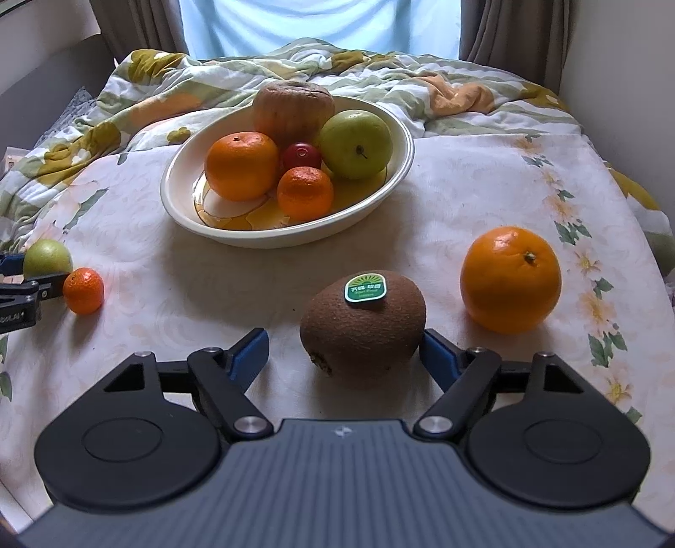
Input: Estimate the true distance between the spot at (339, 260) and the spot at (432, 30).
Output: 139.5 cm
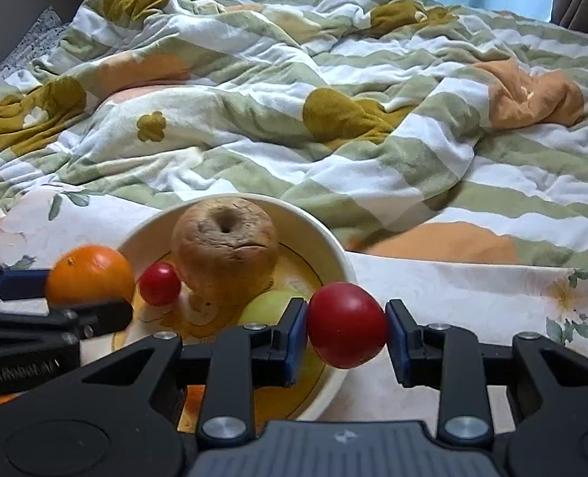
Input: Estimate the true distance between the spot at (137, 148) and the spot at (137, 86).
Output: 21.5 cm
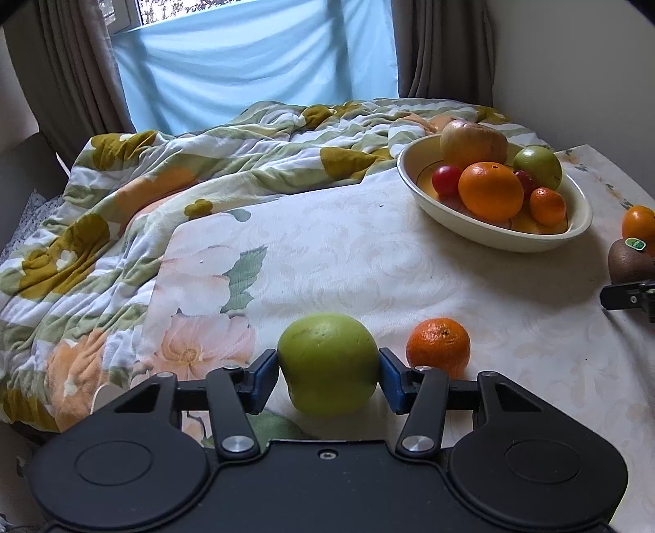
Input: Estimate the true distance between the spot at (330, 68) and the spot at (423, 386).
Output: 148.3 cm
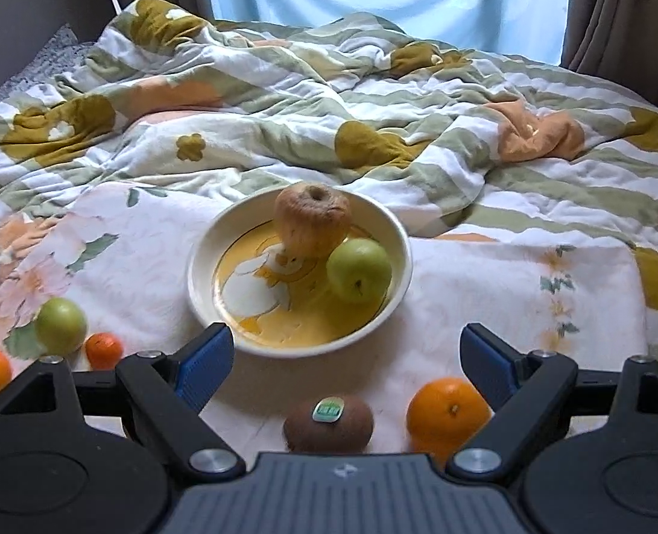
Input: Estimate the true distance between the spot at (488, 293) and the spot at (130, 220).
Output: 38.8 cm
